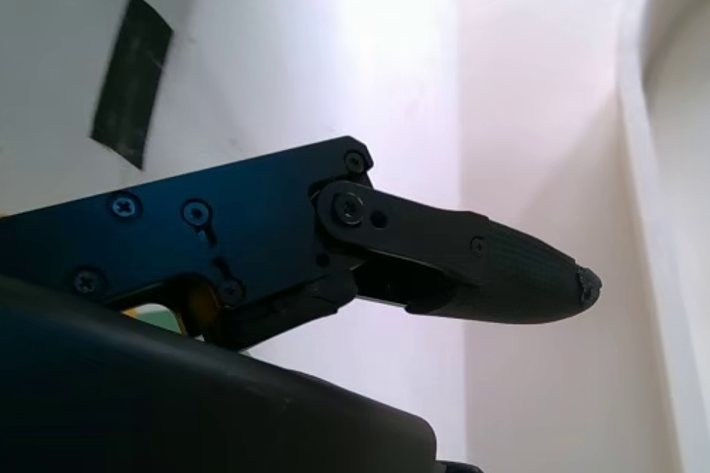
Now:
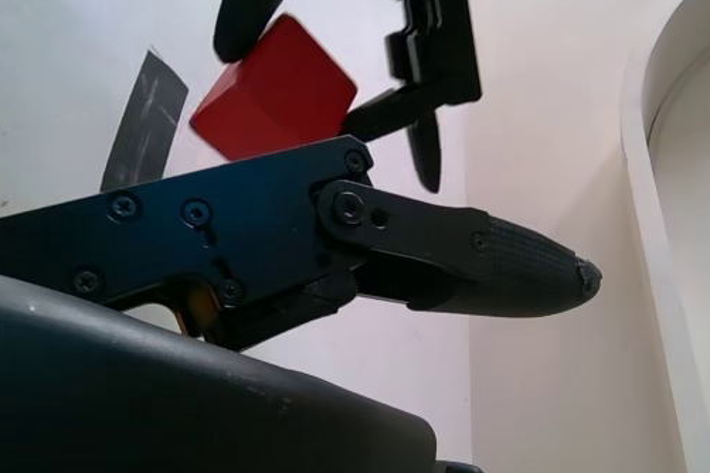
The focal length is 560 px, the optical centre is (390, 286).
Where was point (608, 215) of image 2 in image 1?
[602, 162]
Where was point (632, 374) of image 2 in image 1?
[622, 320]
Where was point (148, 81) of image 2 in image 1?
[132, 23]
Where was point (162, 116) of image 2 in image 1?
[148, 60]
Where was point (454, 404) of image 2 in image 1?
[447, 351]
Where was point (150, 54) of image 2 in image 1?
out of view
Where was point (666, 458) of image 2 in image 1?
[653, 399]
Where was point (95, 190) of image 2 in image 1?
[85, 136]
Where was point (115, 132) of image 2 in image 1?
[102, 77]
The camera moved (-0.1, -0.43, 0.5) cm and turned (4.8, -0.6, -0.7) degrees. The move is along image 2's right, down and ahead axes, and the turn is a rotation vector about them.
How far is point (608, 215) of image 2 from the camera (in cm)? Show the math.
In image 1: (602, 162)
Lens distortion: small
With the camera's turn undone = (602, 162) rotated by (-4.8, 0.6, 0.7) degrees = (607, 213)
Disparity in y = 213 − 215 = -2 px, too small to triangulate
Depth by eye ≈ 83.1 cm
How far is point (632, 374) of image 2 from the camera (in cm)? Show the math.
In image 1: (622, 320)
Lens distortion: small
With the camera's turn undone = (622, 320) rotated by (-4.8, 0.6, 0.7) degrees = (630, 371)
Disparity in y = 371 − 374 = -3 px, too small to triangulate
Depth by eye ≈ 70.9 cm
